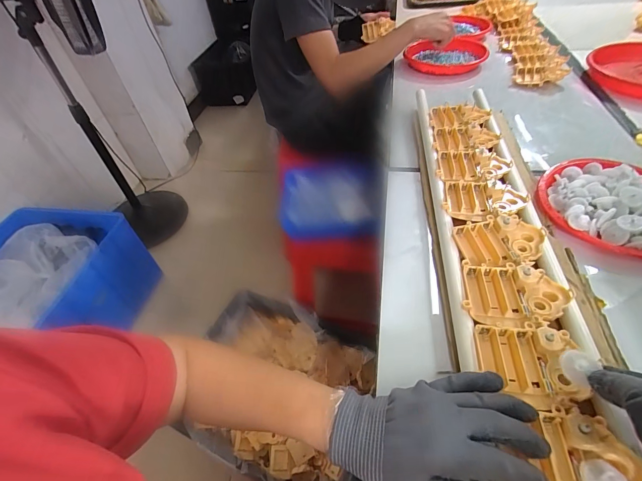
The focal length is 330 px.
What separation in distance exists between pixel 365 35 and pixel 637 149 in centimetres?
76.0

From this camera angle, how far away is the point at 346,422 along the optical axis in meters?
0.267

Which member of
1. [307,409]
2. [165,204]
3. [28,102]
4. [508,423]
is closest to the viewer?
[508,423]

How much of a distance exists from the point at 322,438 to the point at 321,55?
0.842 meters

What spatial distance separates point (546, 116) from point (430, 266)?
457mm

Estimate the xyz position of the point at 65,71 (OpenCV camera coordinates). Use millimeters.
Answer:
(-1072, -710, 1379)

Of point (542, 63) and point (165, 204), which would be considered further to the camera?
point (165, 204)

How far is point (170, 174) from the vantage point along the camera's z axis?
1.923 metres

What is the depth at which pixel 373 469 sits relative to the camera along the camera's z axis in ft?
0.806

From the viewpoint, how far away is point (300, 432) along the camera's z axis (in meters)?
0.281

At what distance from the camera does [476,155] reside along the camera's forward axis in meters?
0.493

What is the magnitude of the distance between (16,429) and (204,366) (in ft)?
0.582

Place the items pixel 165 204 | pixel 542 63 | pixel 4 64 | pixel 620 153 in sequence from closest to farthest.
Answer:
pixel 620 153 → pixel 542 63 → pixel 4 64 → pixel 165 204

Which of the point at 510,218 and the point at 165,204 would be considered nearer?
the point at 510,218

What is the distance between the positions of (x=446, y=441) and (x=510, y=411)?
2.34 inches

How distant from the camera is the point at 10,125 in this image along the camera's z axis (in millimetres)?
1238

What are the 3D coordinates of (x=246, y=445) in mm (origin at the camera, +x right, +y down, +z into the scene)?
(-179, 493, 791)

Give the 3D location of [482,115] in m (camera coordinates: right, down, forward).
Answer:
(0.282, -0.217, 0.572)

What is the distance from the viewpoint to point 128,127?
1.645 metres

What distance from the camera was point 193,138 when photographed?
2032mm

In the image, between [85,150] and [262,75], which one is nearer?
[262,75]

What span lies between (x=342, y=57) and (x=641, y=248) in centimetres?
72.0

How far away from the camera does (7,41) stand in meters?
1.058
